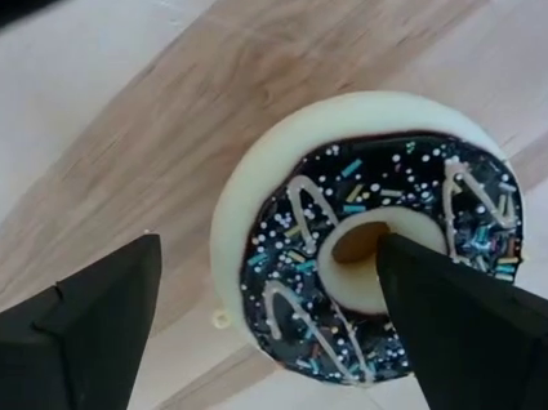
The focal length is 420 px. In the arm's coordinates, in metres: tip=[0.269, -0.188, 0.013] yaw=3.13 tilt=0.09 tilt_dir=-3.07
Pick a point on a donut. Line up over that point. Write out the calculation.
Donut: at (374, 255)
Spot straight below the gripper: (273, 254)
Error right in the image ≈ 0.025 m
Error up in the image ≈ -0.001 m
Image right, in the arm's axes = (cos(yaw), sin(yaw)) = (cos(3.13), sin(3.13)) = (-1.000, 0.012)
Image up, in the arm's axes = (-sin(yaw), cos(yaw)) = (-0.012, -1.000)
Move = error right × image right + error up × image up = 0.025 × (-1.000, 0.012) + (-0.001) × (-0.012, -1.000) = (-0.025, 0.001) m
Goal = tip + move = (0.269, -0.188) + (-0.025, 0.001) = (0.244, -0.187) m
Distance to move = √((-0.025)² + 0.001²) = 0.025 m
Lined up to begin with (within 0.02 m)? 0.025 ≥ 0.02, so no
